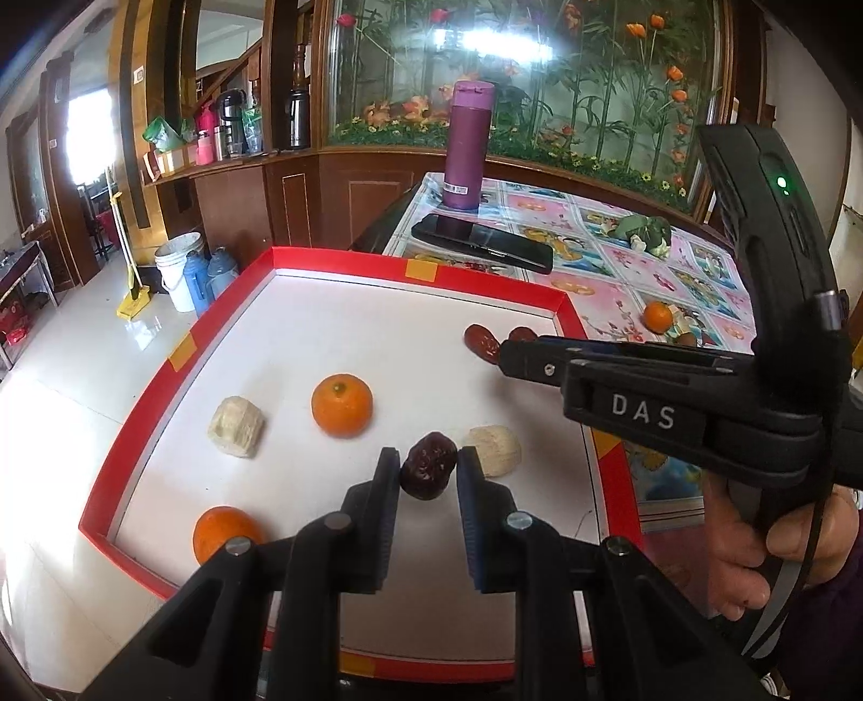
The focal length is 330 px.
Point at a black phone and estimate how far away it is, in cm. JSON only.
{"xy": [438, 229], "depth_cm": 37.2}
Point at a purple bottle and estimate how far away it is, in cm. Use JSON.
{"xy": [472, 96], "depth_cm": 35.5}
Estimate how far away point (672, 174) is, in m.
1.022
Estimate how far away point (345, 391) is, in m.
0.153
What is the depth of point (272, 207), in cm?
119.7
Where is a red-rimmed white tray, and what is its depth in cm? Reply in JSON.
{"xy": [307, 315], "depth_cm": 23.4}
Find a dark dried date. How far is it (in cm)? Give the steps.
Pixel: (424, 475)
Edge pixels: (413, 497), (444, 435)
Apparent size = sqrt((444 - 413)^2 + (497 - 435)^2) = 69 px
Actual size: about 2.5 cm
Distance = focal length * actual size / apparent size = 330 * 2.5 / 69 = 12.0 cm
